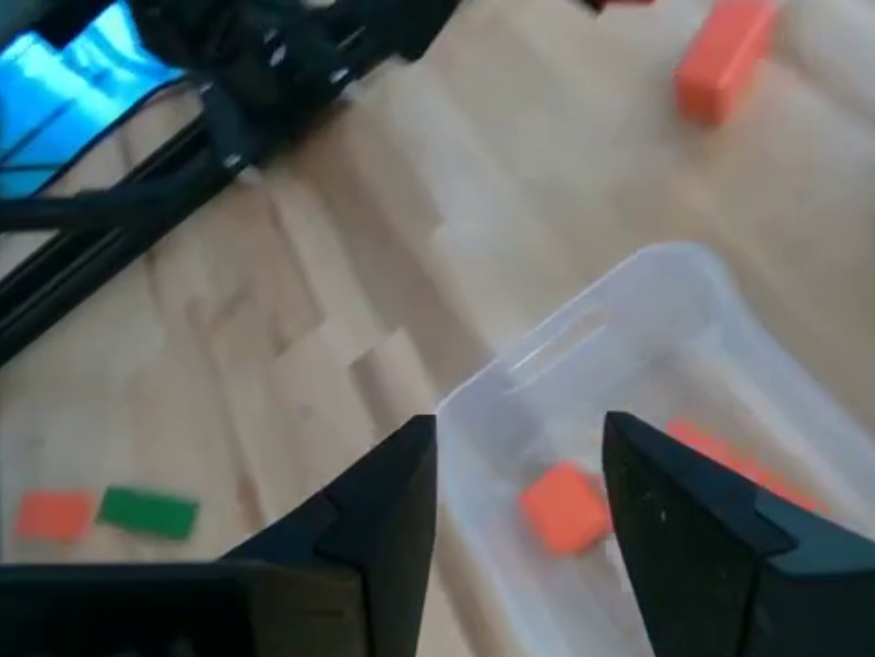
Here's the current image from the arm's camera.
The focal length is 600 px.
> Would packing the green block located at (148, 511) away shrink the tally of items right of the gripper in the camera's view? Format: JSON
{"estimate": "no"}
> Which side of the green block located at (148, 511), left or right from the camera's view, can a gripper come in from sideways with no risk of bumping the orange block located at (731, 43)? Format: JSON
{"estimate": "left"}
